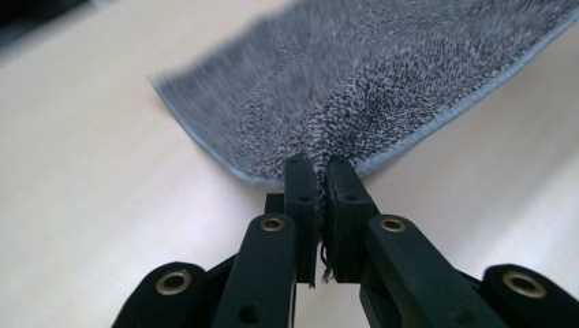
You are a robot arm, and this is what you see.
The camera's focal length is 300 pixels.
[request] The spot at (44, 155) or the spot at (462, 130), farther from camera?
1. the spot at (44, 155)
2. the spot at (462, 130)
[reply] 1
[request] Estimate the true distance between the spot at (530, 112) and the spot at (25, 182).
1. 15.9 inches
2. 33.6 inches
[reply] 1
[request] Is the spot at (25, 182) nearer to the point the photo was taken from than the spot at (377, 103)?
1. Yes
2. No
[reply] 2
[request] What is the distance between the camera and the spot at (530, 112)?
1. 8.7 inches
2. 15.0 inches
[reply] 1
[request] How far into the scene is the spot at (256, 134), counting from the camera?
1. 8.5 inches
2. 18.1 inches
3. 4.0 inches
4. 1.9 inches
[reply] 1
